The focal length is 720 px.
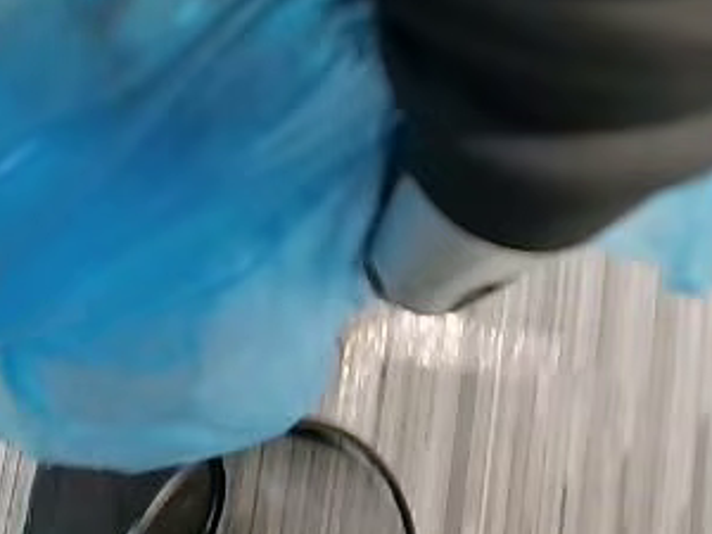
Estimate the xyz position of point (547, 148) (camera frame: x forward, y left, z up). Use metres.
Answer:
(0.073, -0.018, 0.012)

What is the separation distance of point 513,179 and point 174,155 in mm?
36

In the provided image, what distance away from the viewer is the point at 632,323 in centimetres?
111.5

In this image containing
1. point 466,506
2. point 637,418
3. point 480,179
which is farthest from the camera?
point 637,418

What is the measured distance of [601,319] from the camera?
106.6 centimetres

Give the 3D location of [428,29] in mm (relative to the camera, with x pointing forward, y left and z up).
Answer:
(68, -7, 22)

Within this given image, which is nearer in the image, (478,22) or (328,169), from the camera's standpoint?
(478,22)

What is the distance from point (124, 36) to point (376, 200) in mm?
41

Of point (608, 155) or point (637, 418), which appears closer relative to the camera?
point (608, 155)

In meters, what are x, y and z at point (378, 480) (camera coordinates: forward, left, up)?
(0.524, -0.015, -0.152)

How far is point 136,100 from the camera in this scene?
0.071 metres

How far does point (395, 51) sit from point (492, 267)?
3.9 centimetres

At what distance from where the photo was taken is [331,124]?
82 mm

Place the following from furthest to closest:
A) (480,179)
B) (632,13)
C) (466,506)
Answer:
1. (466,506)
2. (480,179)
3. (632,13)

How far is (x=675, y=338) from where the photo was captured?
1189mm

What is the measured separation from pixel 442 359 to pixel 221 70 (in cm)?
81.5

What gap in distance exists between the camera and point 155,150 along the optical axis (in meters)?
0.074

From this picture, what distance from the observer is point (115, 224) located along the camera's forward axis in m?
0.076

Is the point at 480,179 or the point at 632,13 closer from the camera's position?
the point at 632,13

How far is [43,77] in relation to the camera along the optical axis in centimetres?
6.8

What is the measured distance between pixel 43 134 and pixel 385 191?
44 mm

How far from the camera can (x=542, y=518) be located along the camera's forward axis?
3.210 ft

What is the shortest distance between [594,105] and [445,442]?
0.839 m
